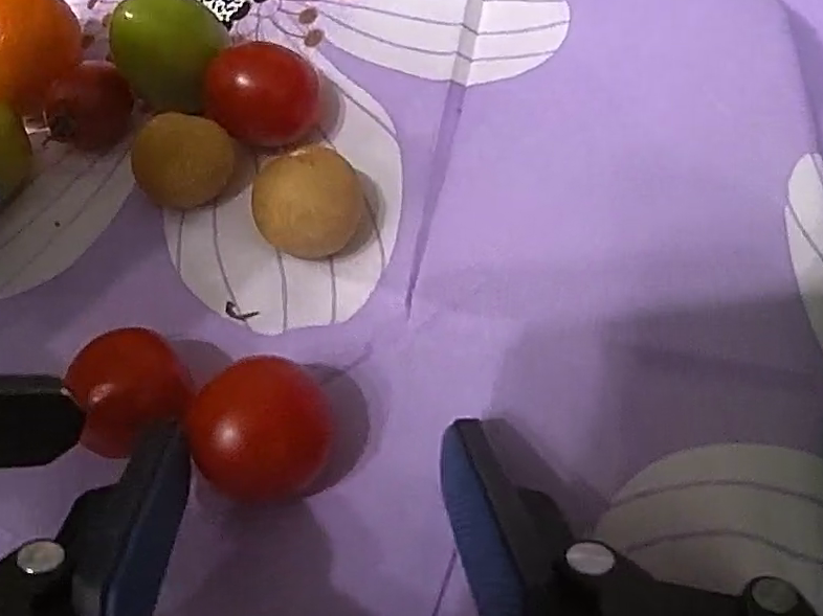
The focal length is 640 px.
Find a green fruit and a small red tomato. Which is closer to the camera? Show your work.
Green fruit: at (164, 35), depth ≈ 16.3 cm
Small red tomato: at (258, 427), depth ≈ 11.1 cm
Depths: 11.1 < 16.3
Closer to the camera: small red tomato
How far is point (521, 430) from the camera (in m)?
0.12
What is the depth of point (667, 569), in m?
0.08
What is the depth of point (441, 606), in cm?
10.2
